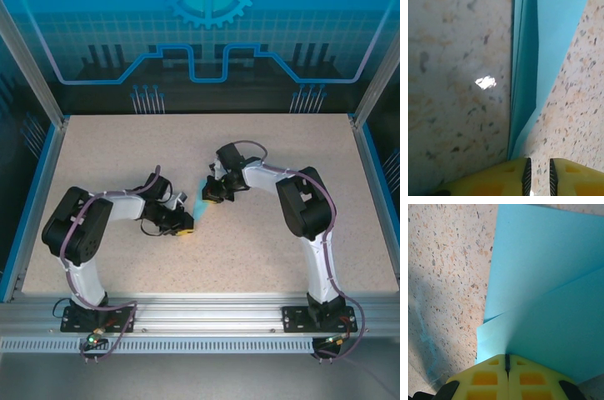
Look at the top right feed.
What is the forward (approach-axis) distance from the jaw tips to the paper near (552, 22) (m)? 0.012 m.
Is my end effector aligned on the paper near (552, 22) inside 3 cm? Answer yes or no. No.
